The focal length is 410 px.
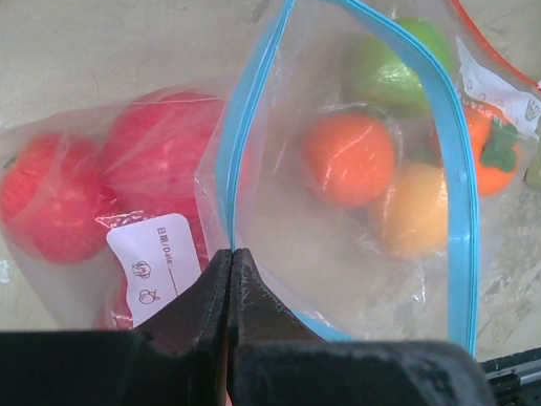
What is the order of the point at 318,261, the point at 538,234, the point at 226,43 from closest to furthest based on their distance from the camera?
the point at 226,43
the point at 318,261
the point at 538,234

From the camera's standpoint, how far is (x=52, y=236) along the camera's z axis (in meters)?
0.219

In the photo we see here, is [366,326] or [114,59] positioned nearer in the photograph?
[114,59]

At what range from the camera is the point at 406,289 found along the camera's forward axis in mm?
433

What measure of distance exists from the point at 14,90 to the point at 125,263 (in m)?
0.163

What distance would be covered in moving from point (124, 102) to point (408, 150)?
22.3cm

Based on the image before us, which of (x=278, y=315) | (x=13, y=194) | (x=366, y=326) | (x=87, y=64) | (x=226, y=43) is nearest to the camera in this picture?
(x=278, y=315)

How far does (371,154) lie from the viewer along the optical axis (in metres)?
0.307

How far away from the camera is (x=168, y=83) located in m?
0.300

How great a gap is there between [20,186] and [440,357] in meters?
0.235

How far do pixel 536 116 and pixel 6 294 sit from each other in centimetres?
48.2

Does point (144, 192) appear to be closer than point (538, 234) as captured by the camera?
Yes

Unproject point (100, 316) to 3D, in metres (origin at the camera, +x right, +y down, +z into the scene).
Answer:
(-0.133, 0.088, 0.314)

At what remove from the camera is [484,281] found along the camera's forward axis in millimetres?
475

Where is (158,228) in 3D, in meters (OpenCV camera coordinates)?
(-0.054, 0.012, 0.195)

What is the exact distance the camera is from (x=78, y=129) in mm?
282

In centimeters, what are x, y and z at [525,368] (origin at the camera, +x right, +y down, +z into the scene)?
(32.6, 21.1, 53.6)

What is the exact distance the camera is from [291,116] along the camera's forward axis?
1.111ft

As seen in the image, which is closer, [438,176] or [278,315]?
[278,315]

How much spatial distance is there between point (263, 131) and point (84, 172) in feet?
0.501

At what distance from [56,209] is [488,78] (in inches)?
14.72

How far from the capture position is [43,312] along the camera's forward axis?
11.93 inches

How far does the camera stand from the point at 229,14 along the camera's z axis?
0.305 meters
